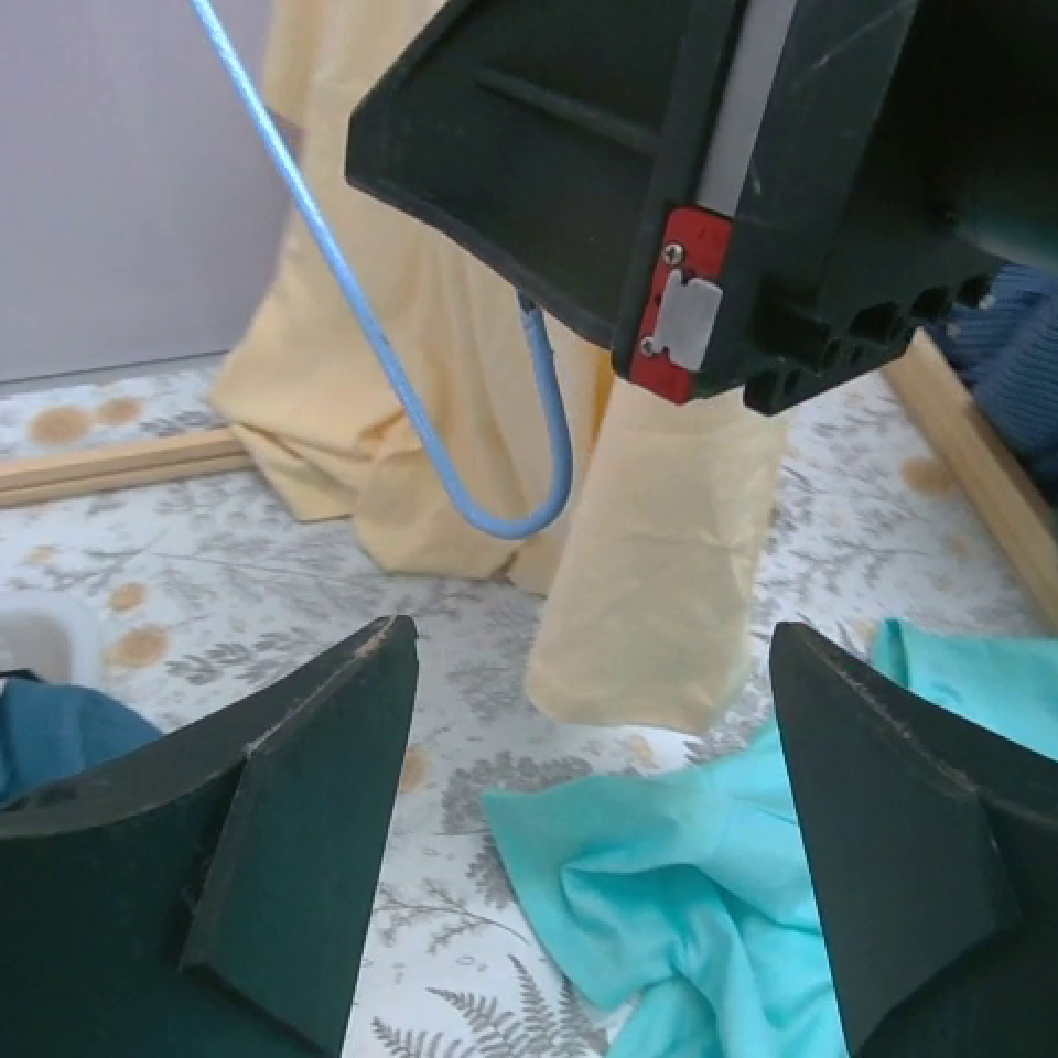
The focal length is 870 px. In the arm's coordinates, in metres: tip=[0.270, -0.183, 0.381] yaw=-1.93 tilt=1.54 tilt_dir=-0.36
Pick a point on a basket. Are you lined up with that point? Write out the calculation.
Basket: at (47, 633)
Spot straight below the gripper: (591, 641)
Offset right in the image ≈ -0.231 m
Offset up in the image ≈ 0.141 m
Image right, in the arm's axes = (cos(yaw), sin(yaw)) = (cos(-1.93), sin(-1.93)) = (-0.352, -0.936)
Image up, in the arm's axes = (-sin(yaw), cos(yaw)) = (0.936, -0.352)
Move = offset right · image right + offset up · image up = -0.231 · (-0.352, -0.936) + 0.141 · (0.936, -0.352) = (0.213, 0.167) m
Target = tip + move = (0.270, -0.183) + (0.213, 0.167) = (0.483, -0.016) m
Distance to move = √(0.213² + 0.167²) = 0.271 m
Lined up (within 0.02 m)? 0.271 ≥ 0.02, so no
